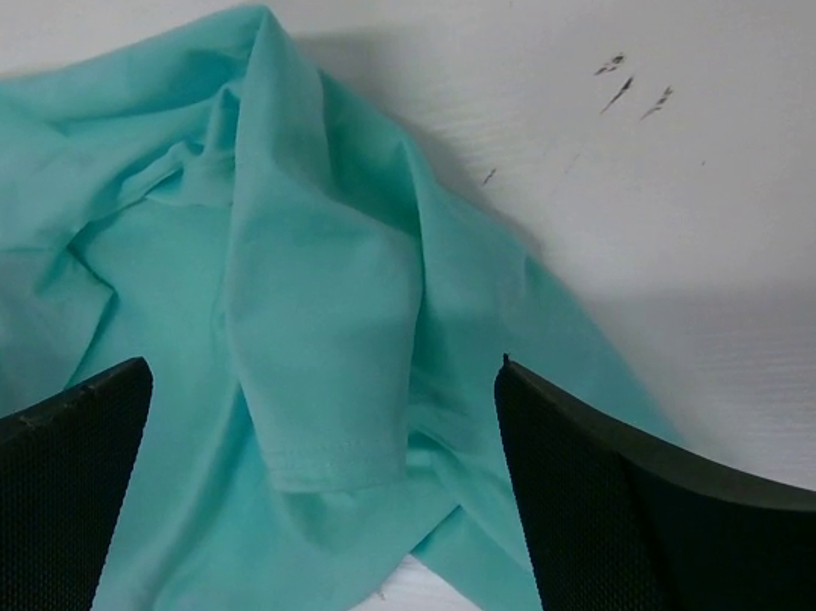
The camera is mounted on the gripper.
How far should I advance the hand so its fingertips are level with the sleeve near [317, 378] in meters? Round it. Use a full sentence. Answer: In the gripper's forward direction, the gap from the tips to the sleeve near [317, 378] measures 0.03 m.
